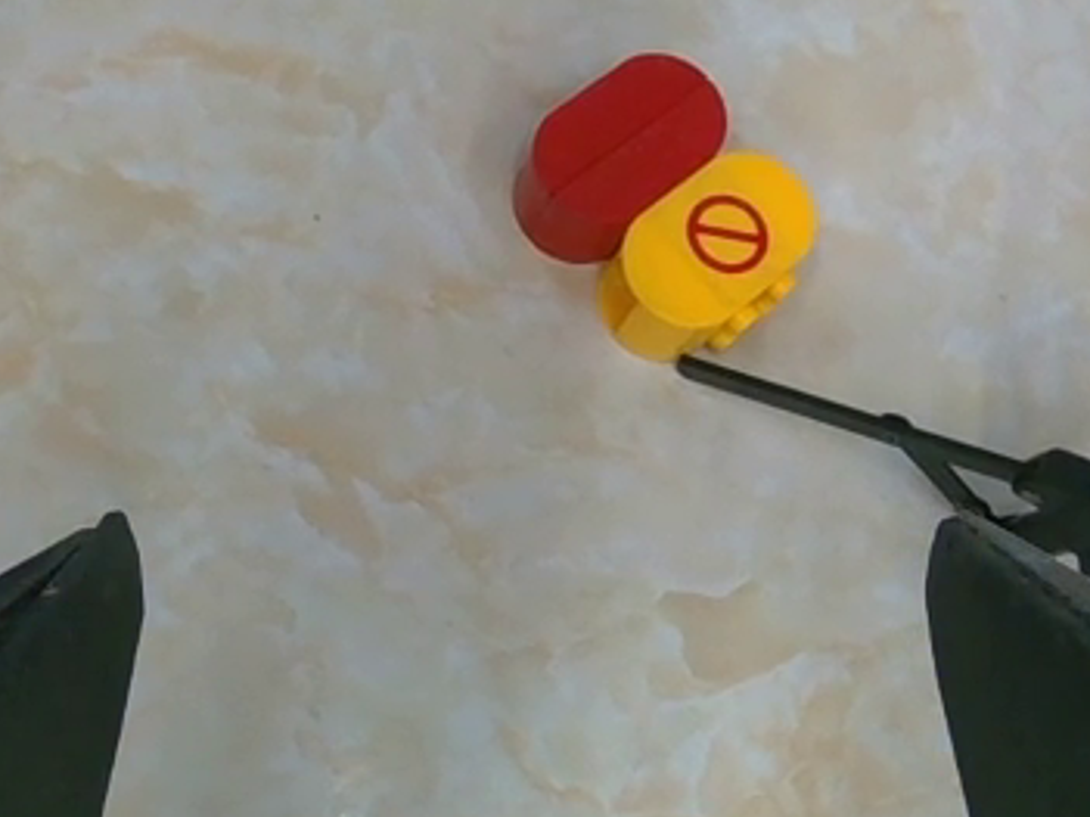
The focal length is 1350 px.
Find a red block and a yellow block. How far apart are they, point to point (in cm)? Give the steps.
Red block: at (631, 132), depth ≈ 38.2 cm
Yellow block: at (715, 246), depth ≈ 37.7 cm
Offset across the image ≈ 4.0 cm
Depth offset = 38.2 - 37.7 = 0.5 cm
Total distance = √(offset across the image² + depth offset²) = √(4.0² + 0.5²) = 4.0 cm
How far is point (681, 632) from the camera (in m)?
0.374
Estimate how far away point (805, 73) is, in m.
0.438
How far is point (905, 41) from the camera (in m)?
0.449
